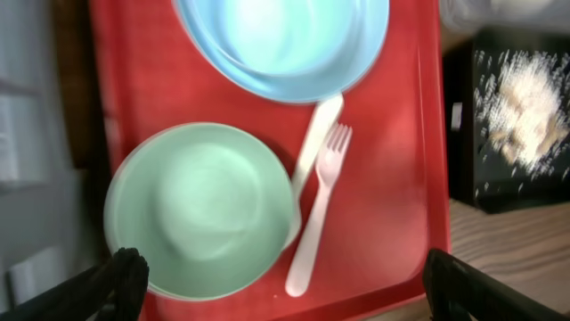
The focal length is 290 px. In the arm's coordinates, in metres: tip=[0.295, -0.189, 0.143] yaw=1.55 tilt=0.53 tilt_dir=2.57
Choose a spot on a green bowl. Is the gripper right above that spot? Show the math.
Green bowl: at (200, 208)
Spot straight below the gripper: (230, 199)
Gap right in the image: about -0.023 m
Gap up in the image: about -0.006 m
Image right, in the arm's axes = (cos(yaw), sin(yaw)) = (cos(1.55), sin(1.55)) = (0.021, 1.000)
Image up, in the arm's axes = (-sin(yaw), cos(yaw)) = (-1.000, 0.021)
Move = gap right * image right + gap up * image up = -0.023 * (0.021, 1.000) + (-0.006) * (-1.000, 0.021) = (0.006, -0.023) m
New position = tip + move = (0.295, -0.189) + (0.006, -0.023) = (0.301, -0.212) m
Distance to move = sqrt(0.006^2 + (-0.023)^2) = 0.024 m
Lined up (within 0.02 m)? 0.024 >= 0.02, so no
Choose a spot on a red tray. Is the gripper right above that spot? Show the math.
Red tray: at (166, 90)
Spot straight below the gripper: (230, 199)
Gap right in the image: about -0.050 m
Gap up in the image: about 0.087 m
Image right, in the arm's axes = (cos(yaw), sin(yaw)) = (cos(1.55), sin(1.55)) = (0.021, 1.000)
Image up, in the arm's axes = (-sin(yaw), cos(yaw)) = (-1.000, 0.021)
Move = gap right * image right + gap up * image up = -0.050 * (0.021, 1.000) + 0.087 * (-1.000, 0.021) = (-0.088, -0.048) m
New position = tip + move = (0.295, -0.189) + (-0.088, -0.048) = (0.207, -0.237) m
Distance to move = sqrt((-0.088)^2 + (-0.048)^2) = 0.100 m
Lined up (within 0.02 m)? 0.100 >= 0.02, so no
